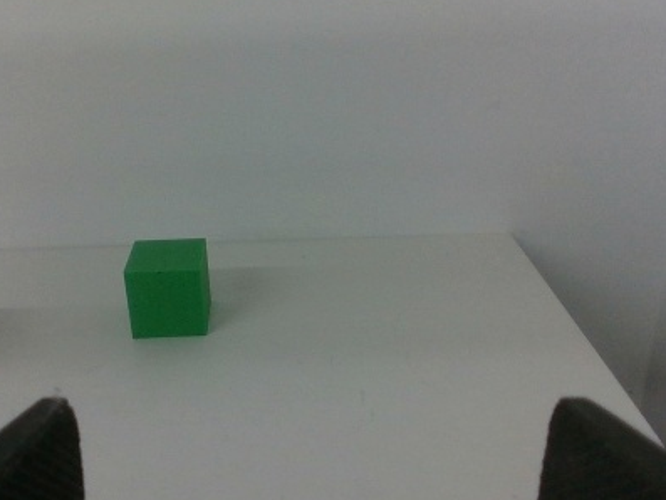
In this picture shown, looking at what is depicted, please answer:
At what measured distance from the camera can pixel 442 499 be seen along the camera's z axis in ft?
1.240

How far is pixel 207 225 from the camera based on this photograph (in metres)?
0.650

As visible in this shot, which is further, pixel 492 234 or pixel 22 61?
pixel 492 234

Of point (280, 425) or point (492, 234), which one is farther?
point (492, 234)

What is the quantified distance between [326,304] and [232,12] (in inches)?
9.20

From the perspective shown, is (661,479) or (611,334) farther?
(611,334)

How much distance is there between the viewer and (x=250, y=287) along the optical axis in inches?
22.75

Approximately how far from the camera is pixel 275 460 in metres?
0.400

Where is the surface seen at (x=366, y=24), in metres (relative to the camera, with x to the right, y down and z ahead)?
(0.026, -0.175, 0.593)

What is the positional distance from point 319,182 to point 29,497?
55.9cm

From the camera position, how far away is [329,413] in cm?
43.9

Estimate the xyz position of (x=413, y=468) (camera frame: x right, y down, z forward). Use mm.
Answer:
(41, 113, 397)

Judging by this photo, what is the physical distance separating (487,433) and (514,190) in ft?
0.964

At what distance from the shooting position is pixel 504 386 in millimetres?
468

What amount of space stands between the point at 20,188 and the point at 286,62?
9.55 inches

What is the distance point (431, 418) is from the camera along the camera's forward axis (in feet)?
1.432

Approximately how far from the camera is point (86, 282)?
0.573 meters

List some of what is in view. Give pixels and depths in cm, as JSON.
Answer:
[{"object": "green cube", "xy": [168, 289], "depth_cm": 49.0}]
